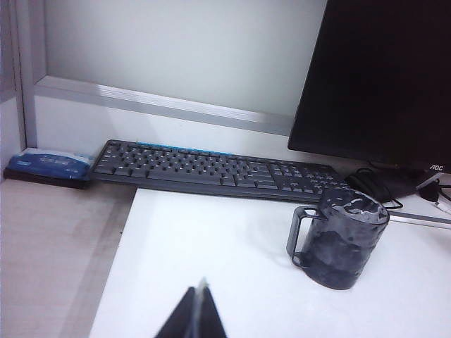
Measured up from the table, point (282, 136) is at 7 centimeters.
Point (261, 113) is 10 centimeters above the table.
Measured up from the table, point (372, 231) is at 9 centimeters.
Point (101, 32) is 19 centimeters above the table.
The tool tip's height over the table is 19 centimeters.
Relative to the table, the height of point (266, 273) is 0 centimeters.
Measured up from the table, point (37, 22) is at 19 centimeters.
